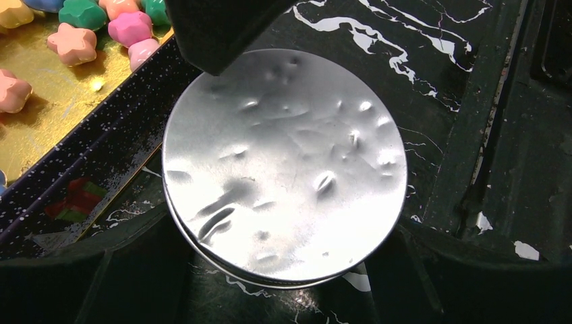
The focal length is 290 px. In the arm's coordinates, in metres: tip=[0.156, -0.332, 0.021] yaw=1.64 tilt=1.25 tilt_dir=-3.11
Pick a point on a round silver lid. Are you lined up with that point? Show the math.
Round silver lid: pixel (284, 165)
Where the gripper would land if lowered straight down: (276, 199)
Offset right in the picture ≈ -0.004 m
Offset up in the picture ≈ -0.005 m (as if seen from straight overhead; perspective puts the point's pixel above the landing spot)
Picture right, in the arm's axes = (cos(yaw), sin(yaw)) = (cos(1.64), sin(1.64)) = (-0.069, 0.998)
Picture up, in the arm's axes = (-sin(yaw), cos(yaw)) = (-0.998, -0.069)
Move = offset right · picture right + offset up · picture up = -0.004 · (-0.069, 0.998) + (-0.005) · (-0.998, -0.069) = (0.005, -0.004) m
New position = tip + move = (0.156, -0.332) + (0.005, -0.004) = (0.161, -0.336) m
Distance to move = √(0.005² + (-0.004)²) = 0.006 m
Lined up (within 0.02 m)? 0.006 < 0.02, so yes
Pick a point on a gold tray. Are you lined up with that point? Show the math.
Gold tray: pixel (72, 89)
Where the gripper would land if lowered straight down: (276, 199)
Offset right in the picture ≈ -0.116 m
Offset up in the picture ≈ 0.060 m
Picture right, in the arm's axes = (cos(yaw), sin(yaw)) = (cos(1.64), sin(1.64)) = (-0.069, 0.998)
Picture up, in the arm's axes = (-sin(yaw), cos(yaw)) = (-0.998, -0.069)
Move = offset right · picture right + offset up · picture up = -0.116 · (-0.069, 0.998) + 0.060 · (-0.998, -0.069) = (-0.052, -0.120) m
New position = tip + move = (0.156, -0.332) + (-0.052, -0.120) = (0.104, -0.452) m
Distance to move = √((-0.052)² + (-0.120)²) = 0.131 m
Lined up (within 0.02 m)? 0.131 ≥ 0.02, so no
